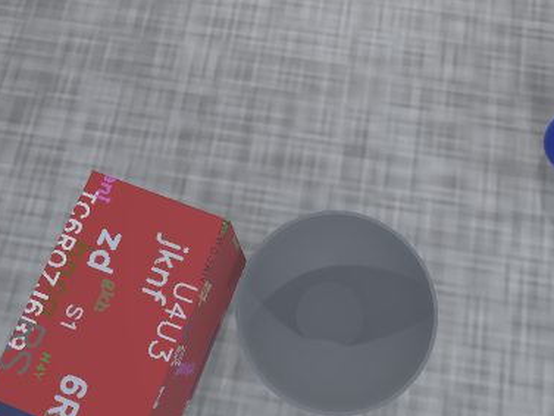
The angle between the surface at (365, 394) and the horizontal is 66 degrees.
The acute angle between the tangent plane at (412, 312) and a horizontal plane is 61 degrees.
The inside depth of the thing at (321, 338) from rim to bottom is 49 mm.
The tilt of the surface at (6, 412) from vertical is 90 degrees.
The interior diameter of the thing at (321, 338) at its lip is 100 mm.
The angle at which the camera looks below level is 75 degrees.
